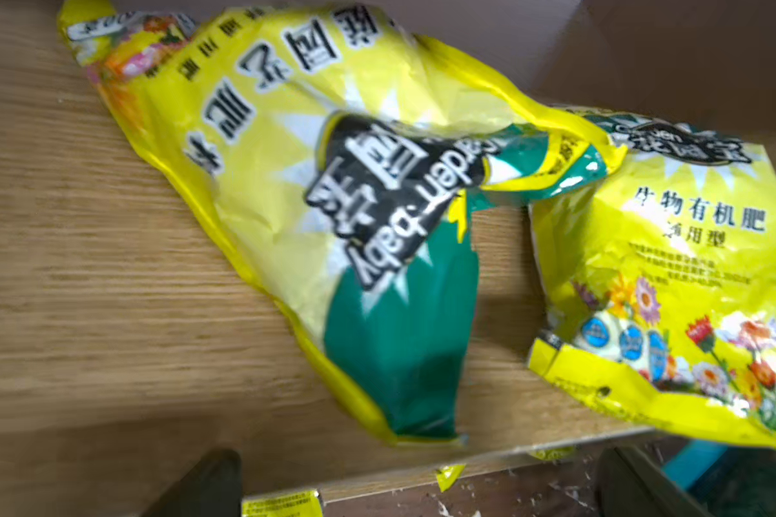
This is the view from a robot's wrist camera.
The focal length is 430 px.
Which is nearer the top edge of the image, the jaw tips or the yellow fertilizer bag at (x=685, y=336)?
The yellow fertilizer bag at (x=685, y=336) is nearer the top of the image than the jaw tips.
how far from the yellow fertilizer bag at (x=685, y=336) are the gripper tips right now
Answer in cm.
Around 9.4 cm to the yellow fertilizer bag at (x=685, y=336).
